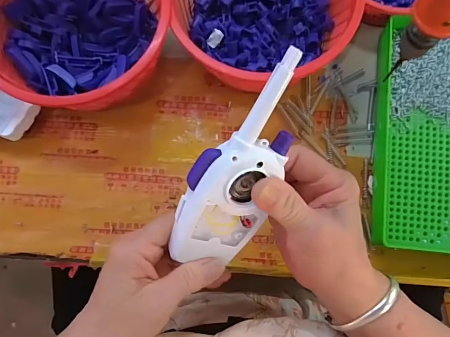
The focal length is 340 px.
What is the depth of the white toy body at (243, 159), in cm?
23.5
